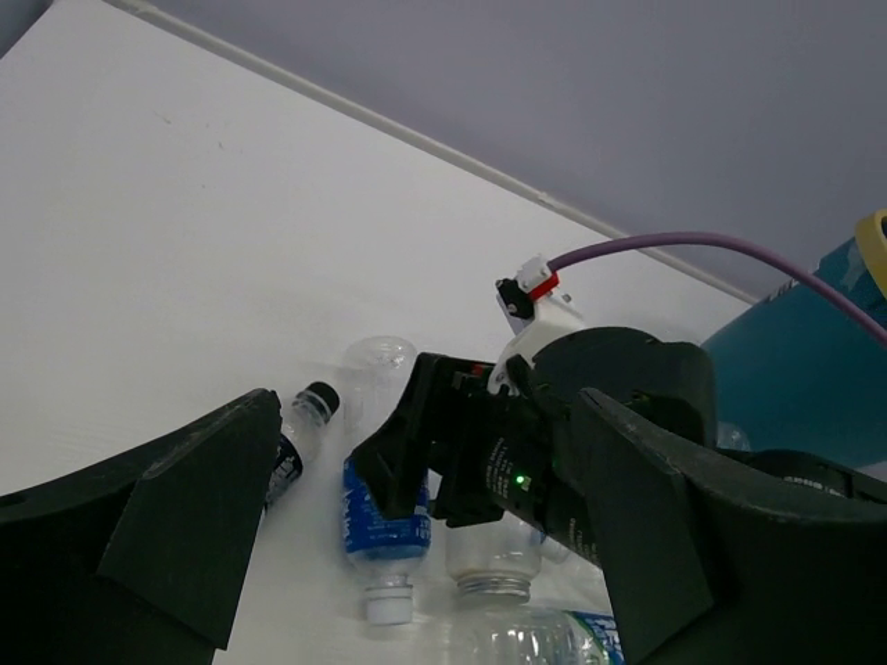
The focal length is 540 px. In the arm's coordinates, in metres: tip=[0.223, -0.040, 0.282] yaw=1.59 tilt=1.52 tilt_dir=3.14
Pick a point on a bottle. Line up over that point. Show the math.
Bottle: pixel (312, 408)
Where the gripper would land: (240, 586)
Error right in the picture ≈ 0.020 m
Error up in the picture ≈ 0.119 m
Picture right, in the arm's axes = (cos(yaw), sin(yaw)) = (cos(1.59), sin(1.59)) = (-0.019, 1.000)
Picture up, in the arm's axes = (-sin(yaw), cos(yaw)) = (-1.000, -0.019)
Move = error right * picture right + error up * picture up = 0.020 * (-0.019, 1.000) + 0.119 * (-1.000, -0.019) = (-0.119, 0.018) m
New position = tip + move = (0.223, -0.040) + (-0.119, 0.018) = (0.104, -0.022) m
Distance to move = sqrt((-0.119)^2 + 0.018^2) = 0.120 m
Lined up before moving (within 0.02 m)? 0.120 >= 0.02, so no
